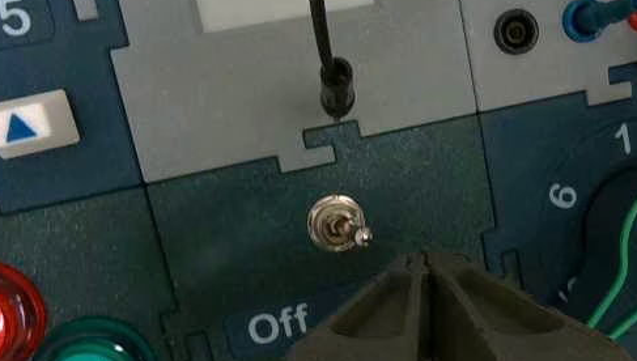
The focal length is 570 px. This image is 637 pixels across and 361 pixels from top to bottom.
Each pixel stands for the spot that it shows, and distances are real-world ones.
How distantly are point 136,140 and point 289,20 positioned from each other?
0.054 m

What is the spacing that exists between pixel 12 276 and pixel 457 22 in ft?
0.470

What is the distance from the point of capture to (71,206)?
0.535 feet

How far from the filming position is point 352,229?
0.171 m

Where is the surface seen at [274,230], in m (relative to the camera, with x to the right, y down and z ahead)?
(-0.012, 0.015, 0.170)

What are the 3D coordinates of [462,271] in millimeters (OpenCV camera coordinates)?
(30, 19, 115)

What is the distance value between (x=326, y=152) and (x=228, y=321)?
58 millimetres

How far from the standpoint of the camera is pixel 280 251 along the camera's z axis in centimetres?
17.1

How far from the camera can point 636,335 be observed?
18.5 cm

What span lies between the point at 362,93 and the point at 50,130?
82 millimetres

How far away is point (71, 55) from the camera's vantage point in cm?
15.7

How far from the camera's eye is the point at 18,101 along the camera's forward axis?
0.151 m

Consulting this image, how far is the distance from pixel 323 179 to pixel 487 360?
0.094 meters

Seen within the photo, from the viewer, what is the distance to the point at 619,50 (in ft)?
0.564

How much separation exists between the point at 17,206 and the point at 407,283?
0.362 ft

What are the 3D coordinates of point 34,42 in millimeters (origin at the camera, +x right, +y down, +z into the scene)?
(-73, -36, 156)

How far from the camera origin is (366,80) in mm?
166

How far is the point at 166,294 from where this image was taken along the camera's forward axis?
0.169m
